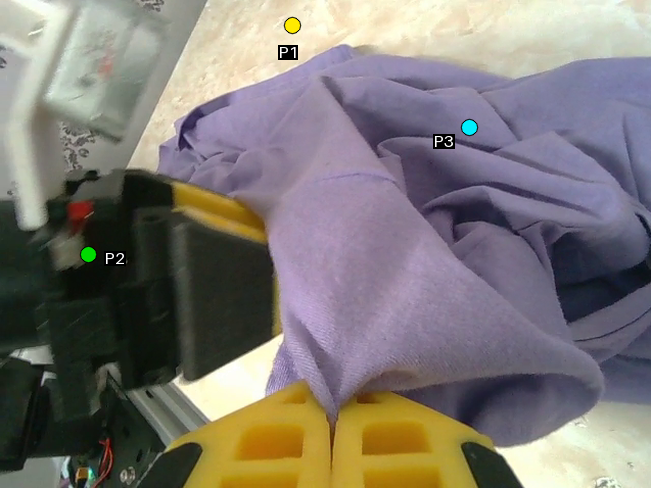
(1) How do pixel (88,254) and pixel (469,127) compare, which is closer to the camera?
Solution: pixel (88,254)
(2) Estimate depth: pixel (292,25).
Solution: 0.445 metres
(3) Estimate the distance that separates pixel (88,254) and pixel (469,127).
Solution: 0.204 metres
